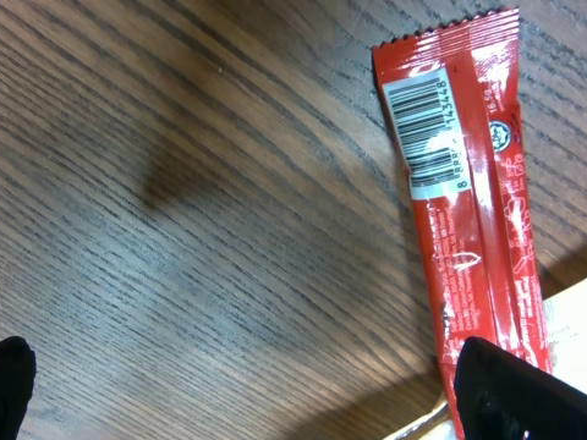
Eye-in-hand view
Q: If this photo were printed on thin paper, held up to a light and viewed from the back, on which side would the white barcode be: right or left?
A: left
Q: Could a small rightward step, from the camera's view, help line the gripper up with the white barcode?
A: yes
